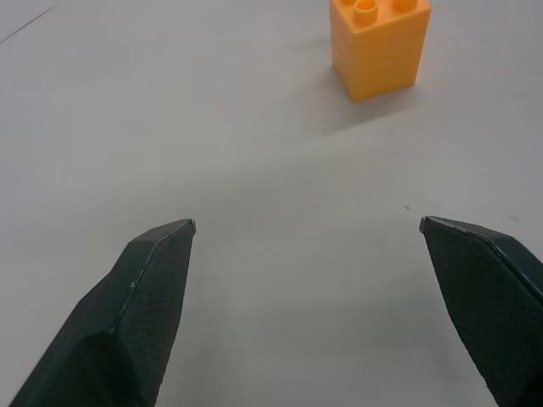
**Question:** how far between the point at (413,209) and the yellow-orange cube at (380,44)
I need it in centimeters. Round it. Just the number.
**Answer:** 7

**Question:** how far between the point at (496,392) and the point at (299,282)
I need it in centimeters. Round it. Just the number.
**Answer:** 6

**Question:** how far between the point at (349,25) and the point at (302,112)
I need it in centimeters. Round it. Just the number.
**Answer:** 4

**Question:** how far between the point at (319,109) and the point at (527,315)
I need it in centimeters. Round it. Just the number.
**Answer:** 12

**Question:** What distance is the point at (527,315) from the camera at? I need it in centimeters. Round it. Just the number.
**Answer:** 6

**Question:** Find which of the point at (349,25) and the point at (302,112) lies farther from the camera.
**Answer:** point at (302,112)

